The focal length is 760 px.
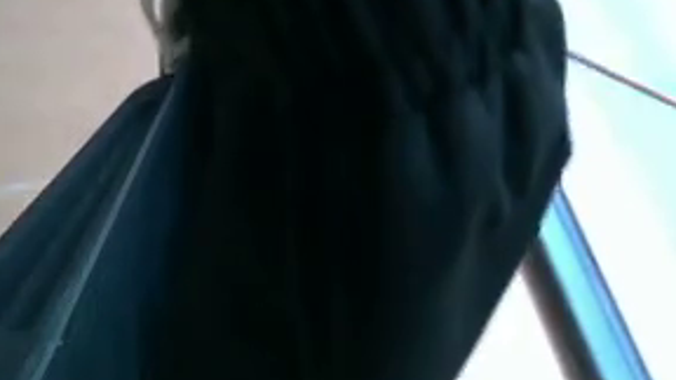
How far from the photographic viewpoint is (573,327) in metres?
1.319

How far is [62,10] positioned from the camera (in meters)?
1.383

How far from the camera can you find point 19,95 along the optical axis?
128.9 centimetres

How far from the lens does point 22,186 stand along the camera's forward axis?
3.996 feet

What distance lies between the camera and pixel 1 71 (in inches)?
51.20

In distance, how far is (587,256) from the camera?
138.8 cm

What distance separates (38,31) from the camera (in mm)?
1350

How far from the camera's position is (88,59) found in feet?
4.433
